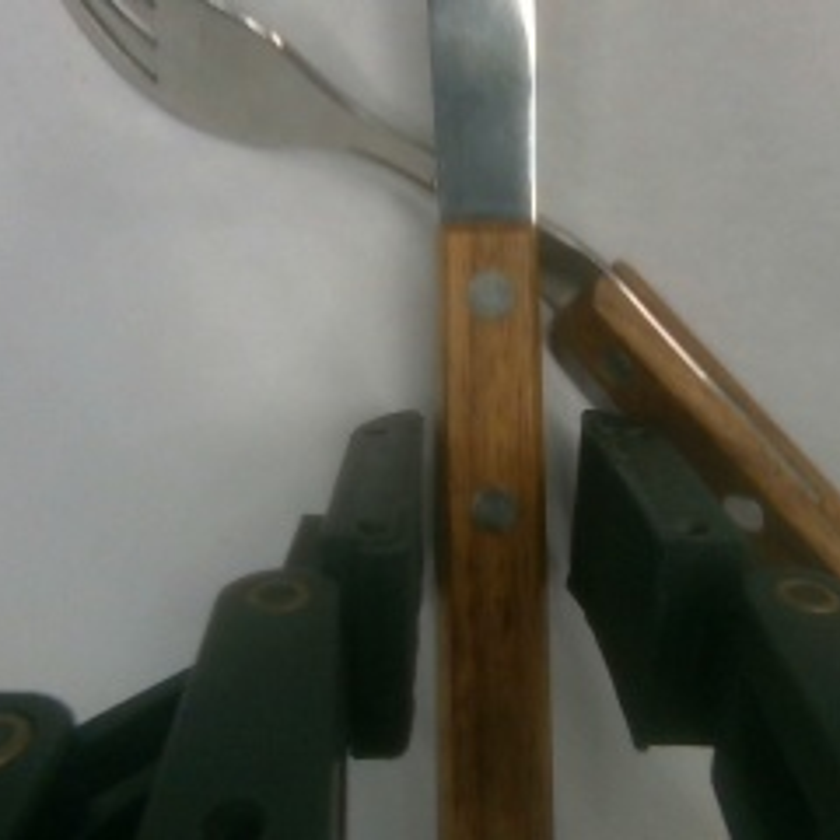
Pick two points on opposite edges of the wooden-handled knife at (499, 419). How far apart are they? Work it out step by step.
Real size ≈ 1.1 cm
Edges: (442, 420), (540, 419)
Apparent size = √((540 - 442)² + (420 - 419)²) = 98 px
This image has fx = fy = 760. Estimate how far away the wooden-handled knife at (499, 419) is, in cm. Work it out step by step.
Distance = focal length · real size / apparent size = 760 · 1.1 / 98 = 8.5 cm
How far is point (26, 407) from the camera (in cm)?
11.0
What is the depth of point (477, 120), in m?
0.086
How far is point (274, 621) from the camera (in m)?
0.063
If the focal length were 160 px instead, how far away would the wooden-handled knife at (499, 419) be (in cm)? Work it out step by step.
Distance = focal length · real size / apparent size = 160 · 1.1 / 98 = 1.8 cm
